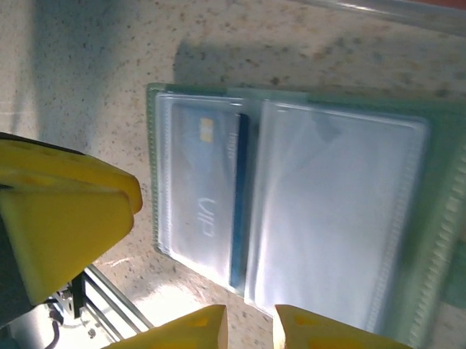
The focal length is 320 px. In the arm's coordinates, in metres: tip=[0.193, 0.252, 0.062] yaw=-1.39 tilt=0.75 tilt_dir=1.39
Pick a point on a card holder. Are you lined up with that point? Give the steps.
Card holder: at (335, 231)
Spot straight below the gripper: (325, 270)
Gap right in the picture ≈ 0.003 m
Gap up in the picture ≈ 0.017 m
Picture right, in the arm's axes = (cos(yaw), sin(yaw)) = (cos(-1.39), sin(-1.39)) = (0.180, -0.984)
Picture up, in the arm's axes = (-sin(yaw), cos(yaw)) = (0.984, 0.180)
Move = gap right × picture right + gap up × picture up = 0.003 × (0.180, -0.984) + 0.017 × (0.984, 0.180) = (0.017, 0.000) m
New position = tip + move = (0.193, 0.252) + (0.017, 0.000) = (0.210, 0.252) m
Distance to move = √(0.017² + 0.000²) = 0.017 m
Lined up (within 0.02 m)? 0.017 < 0.02, so yes
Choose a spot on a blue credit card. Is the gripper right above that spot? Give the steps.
Blue credit card: at (203, 198)
Spot straight below the gripper: (325, 270)
Gap right in the picture ≈ -0.067 m
Gap up in the picture ≈ 0.020 m
Picture right, in the arm's axes = (cos(yaw), sin(yaw)) = (cos(-1.39), sin(-1.39)) = (0.180, -0.984)
Picture up, in the arm's axes = (-sin(yaw), cos(yaw)) = (0.984, 0.180)
Move = gap right × picture right + gap up × picture up = -0.067 × (0.180, -0.984) + 0.020 × (0.984, 0.180) = (0.008, 0.070) m
New position = tip + move = (0.193, 0.252) + (0.008, 0.070) = (0.201, 0.322) m
Distance to move = √(0.008² + 0.070²) = 0.070 m
Lined up (within 0.02 m)? 0.070 ≥ 0.02, so no
